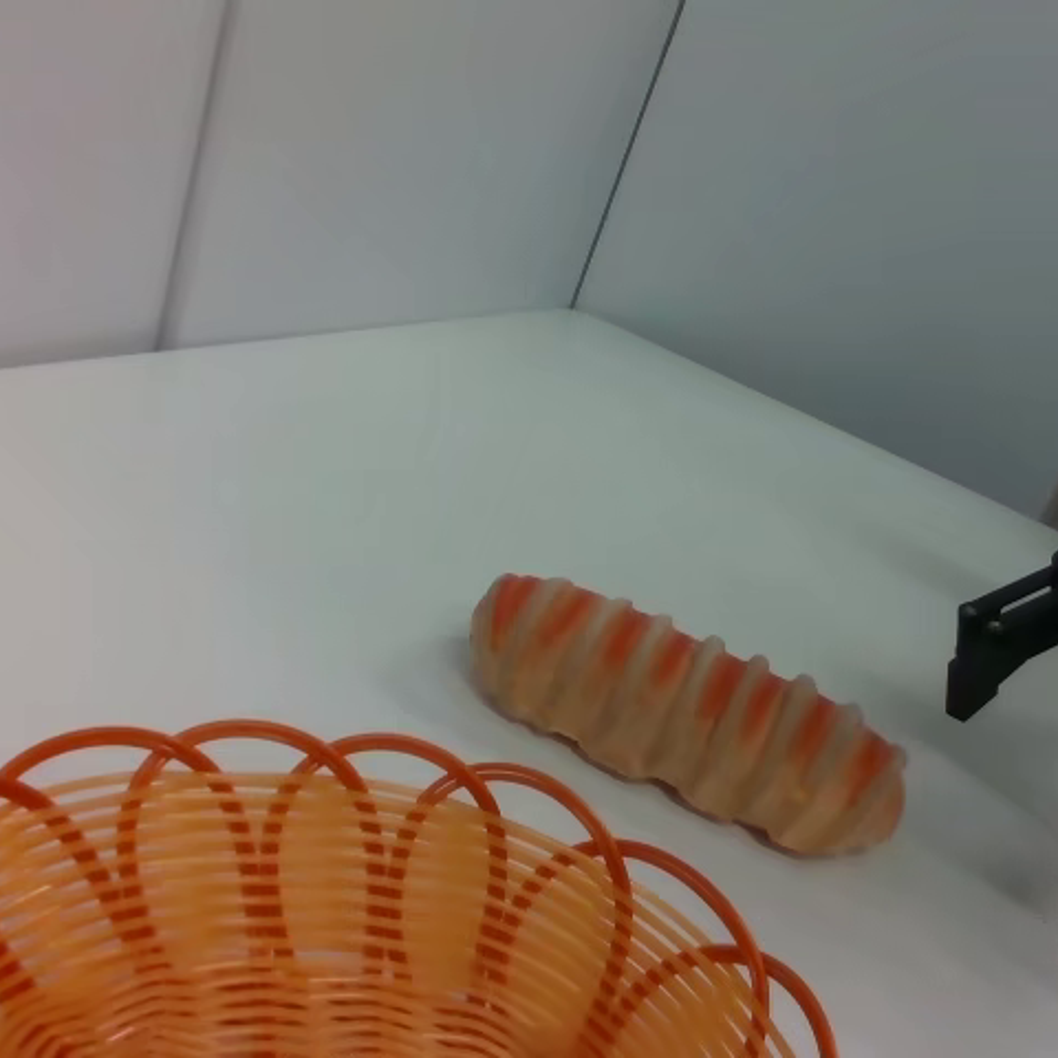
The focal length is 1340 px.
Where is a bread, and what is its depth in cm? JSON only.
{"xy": [686, 710], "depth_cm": 37.7}
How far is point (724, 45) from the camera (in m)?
0.861
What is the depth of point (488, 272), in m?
0.797
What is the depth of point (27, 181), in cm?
48.0
